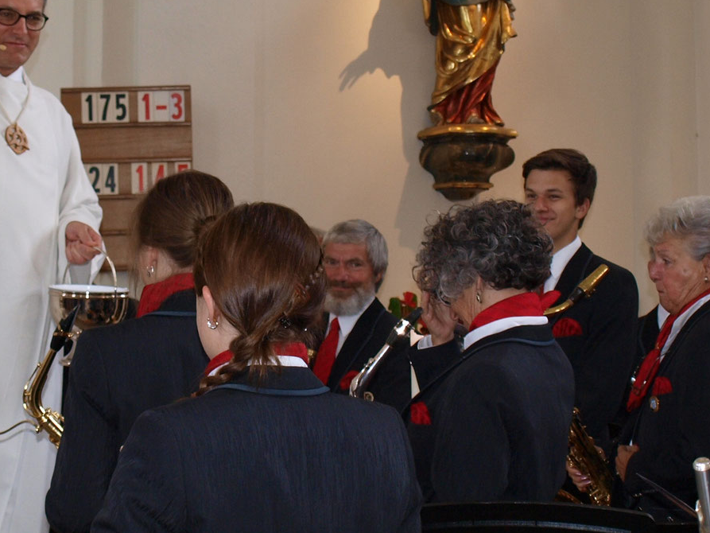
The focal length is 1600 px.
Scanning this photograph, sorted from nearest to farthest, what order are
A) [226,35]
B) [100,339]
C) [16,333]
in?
[100,339], [16,333], [226,35]

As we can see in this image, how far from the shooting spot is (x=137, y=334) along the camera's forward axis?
3.27 metres

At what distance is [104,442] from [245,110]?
185 inches

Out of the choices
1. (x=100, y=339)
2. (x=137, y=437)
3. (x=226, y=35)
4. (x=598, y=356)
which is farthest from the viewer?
(x=226, y=35)

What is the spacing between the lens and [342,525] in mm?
2257

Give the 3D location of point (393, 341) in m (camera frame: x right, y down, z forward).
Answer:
(0.11, 0.22, 4.69)

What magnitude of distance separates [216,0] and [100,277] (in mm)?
1911

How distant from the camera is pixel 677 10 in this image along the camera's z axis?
878cm

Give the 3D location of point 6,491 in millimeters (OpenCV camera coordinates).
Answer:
(-974, 628, 4448)

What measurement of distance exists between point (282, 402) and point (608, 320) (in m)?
3.29

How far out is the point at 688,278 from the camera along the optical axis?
424 cm

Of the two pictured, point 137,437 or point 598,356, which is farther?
point 598,356

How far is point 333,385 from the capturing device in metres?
5.11

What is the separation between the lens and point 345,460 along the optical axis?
2.27 m

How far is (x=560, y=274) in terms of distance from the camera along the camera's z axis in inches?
218

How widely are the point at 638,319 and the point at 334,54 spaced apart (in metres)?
3.02

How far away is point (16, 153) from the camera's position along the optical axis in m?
4.58

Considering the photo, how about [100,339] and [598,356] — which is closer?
[100,339]

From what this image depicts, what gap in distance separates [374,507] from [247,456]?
8.6 inches

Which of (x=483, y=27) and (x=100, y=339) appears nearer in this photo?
(x=100, y=339)

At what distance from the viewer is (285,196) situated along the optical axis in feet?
26.2

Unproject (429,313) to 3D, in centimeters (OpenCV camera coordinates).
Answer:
(18, 11, 391)

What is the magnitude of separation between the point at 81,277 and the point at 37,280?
18 centimetres
